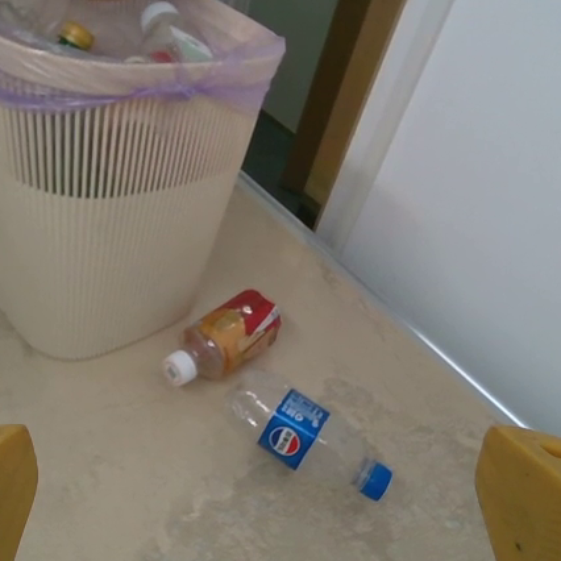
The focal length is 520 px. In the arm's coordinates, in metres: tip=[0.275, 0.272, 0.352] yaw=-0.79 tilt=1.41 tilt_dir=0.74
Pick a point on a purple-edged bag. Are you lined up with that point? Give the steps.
Purple-edged bag: pixel (98, 75)
Going straight down, the gripper lands: below the picture
Error right in the picture ≈ -0.090 m
Error up in the picture ≈ 0.256 m
Picture right, in the arm's axes = (cos(yaw), sin(yaw)) = (cos(-0.79), sin(-0.79)) = (0.704, -0.710)
Picture up, in the arm's axes = (-sin(yaw), cos(yaw)) = (0.710, 0.704)
Move = error right * picture right + error up * picture up = -0.090 * (0.704, -0.710) + 0.256 * (0.710, 0.704) = (0.118, 0.244) m
Target = tip + move = (0.275, 0.272) + (0.118, 0.244) = (0.393, 0.516) m
Length of the move = sqrt(0.118^2 + 0.244^2) = 0.271 m
Lined up (within 0.02 m)? 0.271 >= 0.02, so no
